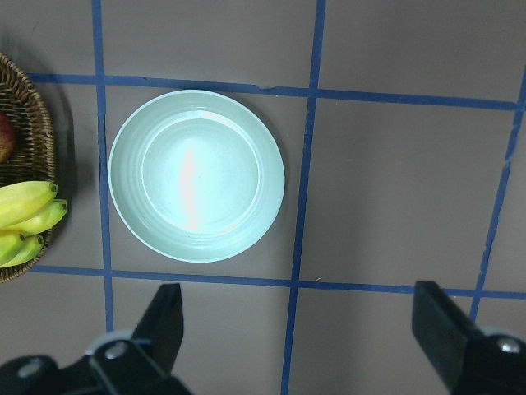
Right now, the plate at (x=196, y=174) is 0.312m from the gripper tips.
